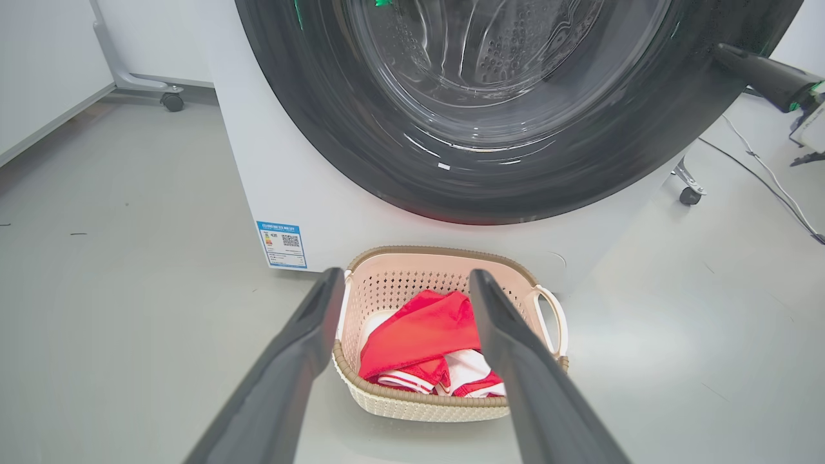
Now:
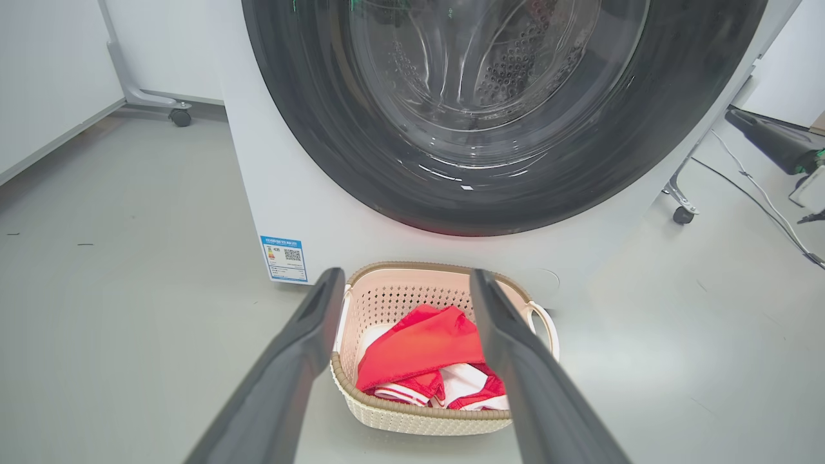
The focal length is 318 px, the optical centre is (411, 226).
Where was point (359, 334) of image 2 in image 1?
[361, 321]
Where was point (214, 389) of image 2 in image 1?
[216, 379]
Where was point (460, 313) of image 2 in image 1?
[464, 298]
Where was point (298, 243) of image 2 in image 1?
[296, 229]
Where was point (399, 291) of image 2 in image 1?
[402, 277]
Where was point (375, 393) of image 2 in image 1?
[378, 380]
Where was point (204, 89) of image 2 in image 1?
[196, 71]
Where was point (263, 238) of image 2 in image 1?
[259, 224]
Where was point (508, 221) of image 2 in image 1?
[514, 205]
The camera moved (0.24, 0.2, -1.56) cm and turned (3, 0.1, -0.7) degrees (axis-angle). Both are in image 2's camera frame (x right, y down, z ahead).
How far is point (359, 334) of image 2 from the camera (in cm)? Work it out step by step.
Match in image 1: (361, 321)
Lens distortion: small
With the camera's turn undone = (361, 321) rotated by (-3, -0.1, 0.7) degrees = (358, 339)
Disparity in y = 339 - 334 = 5 px, too small to triangulate
Estimated depth: about 49.7 cm
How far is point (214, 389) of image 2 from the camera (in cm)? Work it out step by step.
Match in image 1: (216, 379)
Lens distortion: small
With the camera's turn undone = (216, 379) rotated by (-3, -0.1, 0.7) degrees = (208, 398)
Disparity in y = 398 - 389 = 9 px, too small to triangulate
Estimated depth: about 43.6 cm
